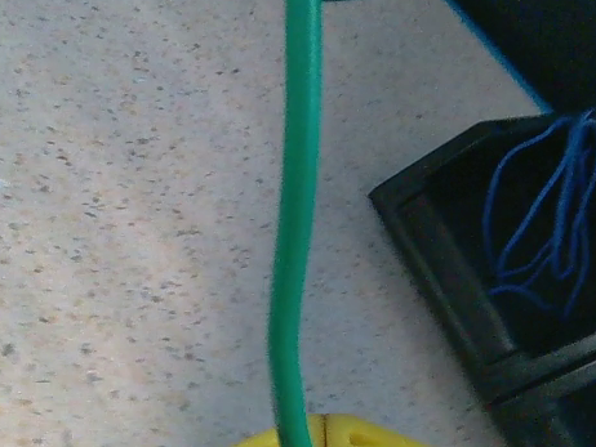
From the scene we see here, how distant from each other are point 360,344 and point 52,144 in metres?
0.175

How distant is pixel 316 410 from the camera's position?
0.733 ft

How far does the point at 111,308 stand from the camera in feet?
0.692

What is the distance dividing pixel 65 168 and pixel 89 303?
6.7 centimetres

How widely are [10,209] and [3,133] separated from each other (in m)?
0.040

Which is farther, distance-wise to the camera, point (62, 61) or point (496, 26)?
point (496, 26)

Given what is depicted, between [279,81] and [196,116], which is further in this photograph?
[279,81]

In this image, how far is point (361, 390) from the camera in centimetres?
23.7

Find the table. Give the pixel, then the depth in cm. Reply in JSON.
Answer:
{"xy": [71, 197], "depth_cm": 22.9}

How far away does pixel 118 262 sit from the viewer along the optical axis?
222 millimetres

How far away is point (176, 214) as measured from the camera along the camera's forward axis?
246mm

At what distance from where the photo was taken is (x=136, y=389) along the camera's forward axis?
0.649ft

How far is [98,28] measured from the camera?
0.939ft

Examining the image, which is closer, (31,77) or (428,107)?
(31,77)

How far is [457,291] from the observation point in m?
0.243

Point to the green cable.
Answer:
[297, 197]

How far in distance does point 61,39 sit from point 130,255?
12.9 centimetres

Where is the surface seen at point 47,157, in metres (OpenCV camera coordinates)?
(-0.113, -0.030, 0.234)

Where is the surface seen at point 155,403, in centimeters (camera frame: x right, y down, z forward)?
(-5.6, 7.2, 19.8)

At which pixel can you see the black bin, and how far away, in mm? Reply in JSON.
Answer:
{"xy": [439, 281], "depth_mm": 247}
